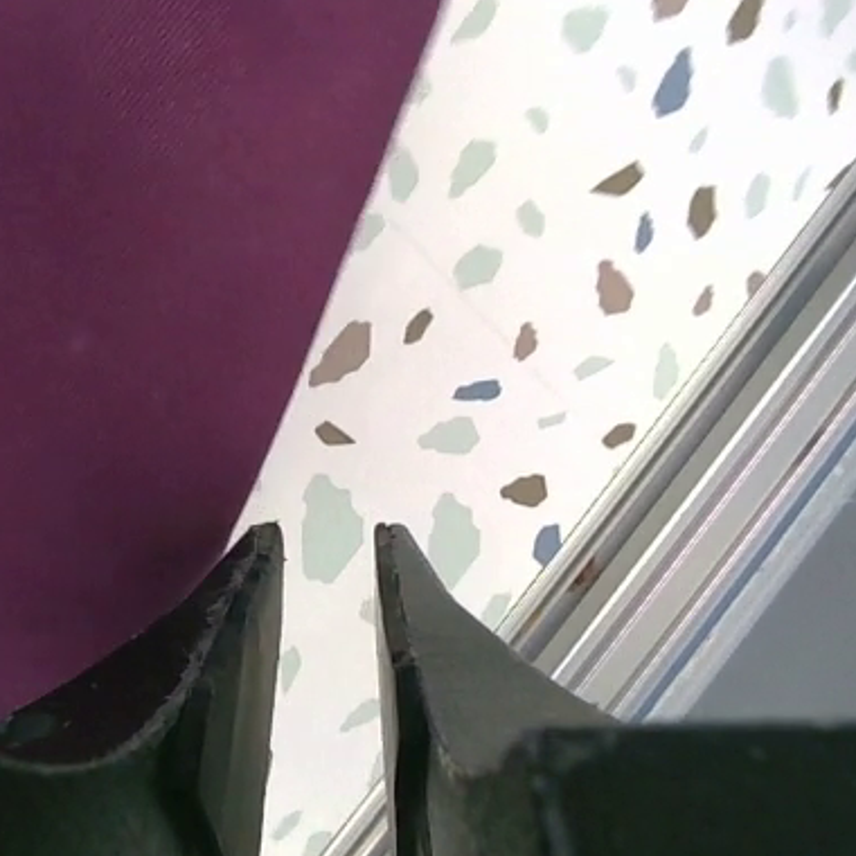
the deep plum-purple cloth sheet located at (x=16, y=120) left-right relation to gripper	left
